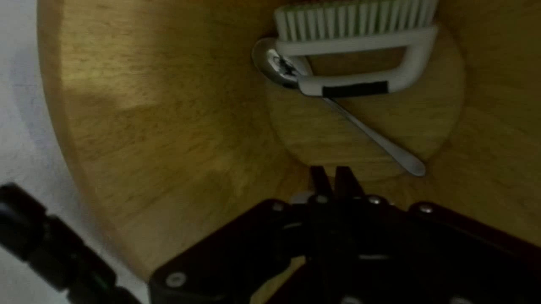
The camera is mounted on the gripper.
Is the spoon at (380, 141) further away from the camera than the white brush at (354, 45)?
yes
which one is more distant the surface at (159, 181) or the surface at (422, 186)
the surface at (422, 186)
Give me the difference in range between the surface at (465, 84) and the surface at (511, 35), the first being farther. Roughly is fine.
2 inches
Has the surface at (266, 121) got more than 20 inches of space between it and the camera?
no
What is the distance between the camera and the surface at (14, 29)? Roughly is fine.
12 inches
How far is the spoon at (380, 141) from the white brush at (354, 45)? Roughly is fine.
4 inches
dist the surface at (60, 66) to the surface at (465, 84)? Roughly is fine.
10 inches
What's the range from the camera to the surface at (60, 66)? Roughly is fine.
6 inches
